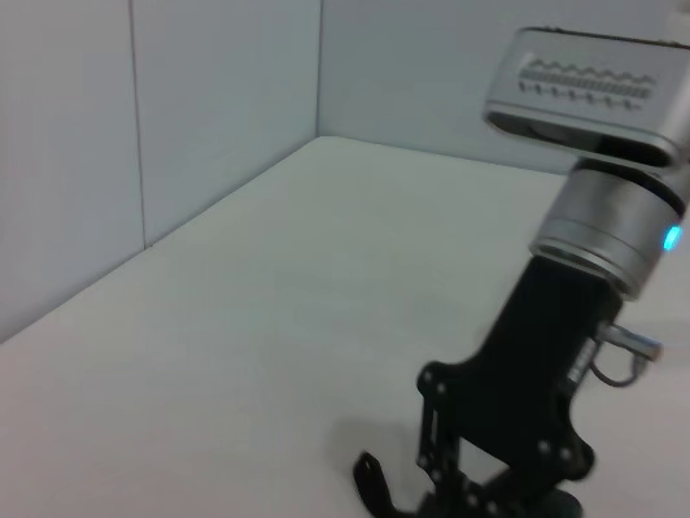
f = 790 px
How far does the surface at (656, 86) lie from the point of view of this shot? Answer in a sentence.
It's 33.5 centimeters away.
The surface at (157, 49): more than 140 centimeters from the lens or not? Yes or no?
No.
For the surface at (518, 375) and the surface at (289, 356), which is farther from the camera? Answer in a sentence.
The surface at (289, 356) is farther.
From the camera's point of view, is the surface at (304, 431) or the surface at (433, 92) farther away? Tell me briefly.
the surface at (433, 92)
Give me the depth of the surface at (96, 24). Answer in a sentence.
The camera is 58.3 centimeters from the surface at (96, 24).
